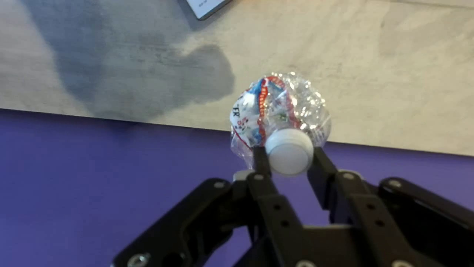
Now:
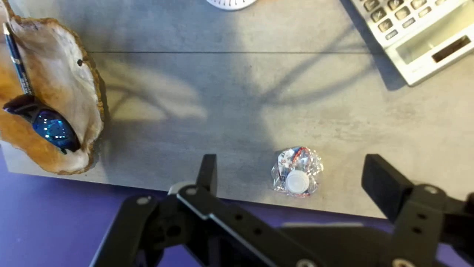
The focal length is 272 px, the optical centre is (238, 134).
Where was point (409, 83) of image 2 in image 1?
[198, 17]
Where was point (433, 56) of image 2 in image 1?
out of view
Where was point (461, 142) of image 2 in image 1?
[258, 69]
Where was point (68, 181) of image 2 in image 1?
out of view
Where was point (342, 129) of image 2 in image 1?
[162, 55]
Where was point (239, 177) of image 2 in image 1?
[82, 97]
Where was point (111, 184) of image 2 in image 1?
out of view
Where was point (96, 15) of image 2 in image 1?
out of view
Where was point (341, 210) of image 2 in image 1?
[178, 123]
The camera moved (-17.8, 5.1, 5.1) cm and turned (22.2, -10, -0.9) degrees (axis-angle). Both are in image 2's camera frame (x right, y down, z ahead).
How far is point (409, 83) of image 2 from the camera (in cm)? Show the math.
In image 1: (198, 17)
Lens distortion: small
Corrected for the turn = (198, 17) rotated by (-22.2, 10, 0.9) degrees = (249, 129)
Shift in x = 249 - 409 = -160 px
Pixels from centre = 249 - 238 = 11 px
Depth = (focal length * move right - pixels from centre * move ahead) / shift = (272 * (-17.8) - 11 * 5.1) / (-160) = (-4841.6 - 56.1) / (-160) = -4897.7 / (-160) = 30.6 cm
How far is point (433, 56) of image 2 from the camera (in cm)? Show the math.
In image 1: out of view, so can't triangulate
Estimated depth ≈ 29.5 cm
